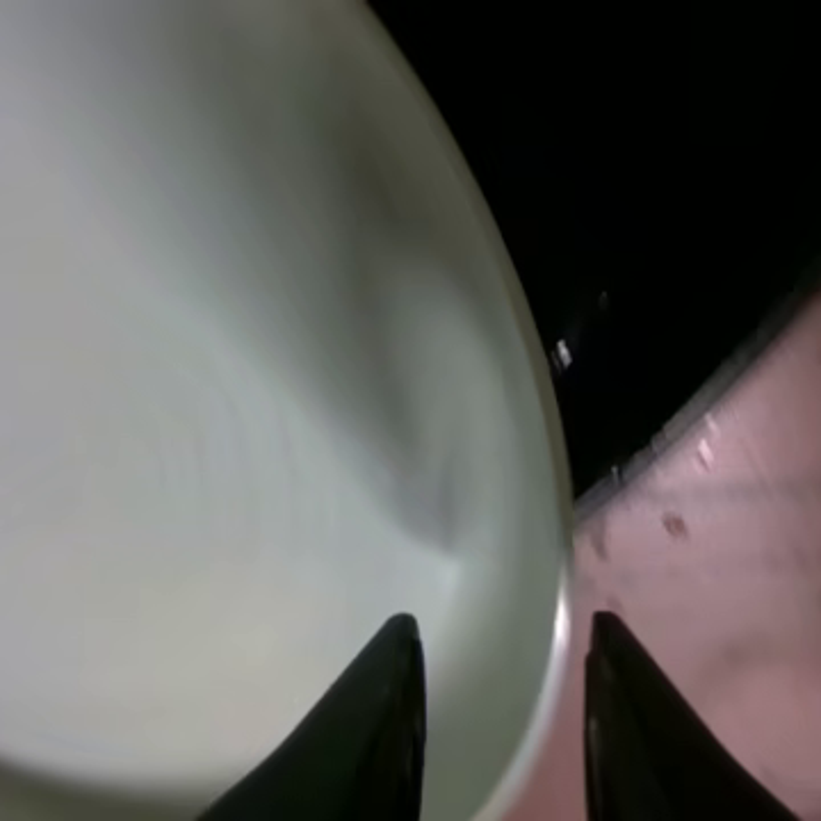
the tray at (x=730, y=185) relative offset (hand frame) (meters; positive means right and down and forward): (0.030, -0.058, 0.024)
